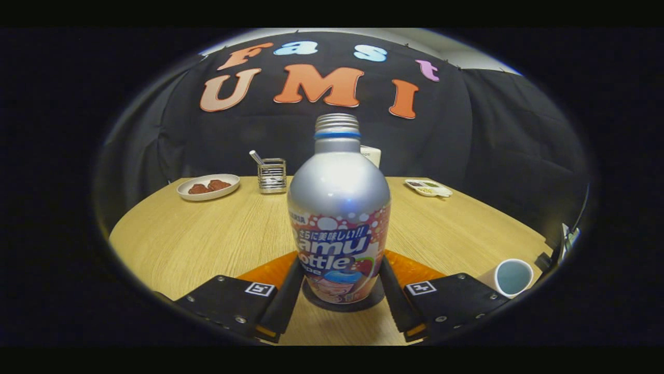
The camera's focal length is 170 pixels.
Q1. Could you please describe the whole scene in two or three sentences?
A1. A wide fisheye view shows a light wooden table with a silver bottle standing between the two jaws of a gripper. Further back on the table are a plate with reddish-brown items, a patterned container and a few other small objects, while a cup lies on its side at the right. Behind the table, a black curtain carries colourful letters reading "Fast UMI".

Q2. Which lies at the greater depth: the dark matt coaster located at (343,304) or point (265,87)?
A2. Point (265,87).

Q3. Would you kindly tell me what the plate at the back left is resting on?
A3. The plate is resting on the light wooden table.

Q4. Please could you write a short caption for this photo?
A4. A gripper reaches around a silver bottle on a wooden table in front of a "Fast UMI" sign.

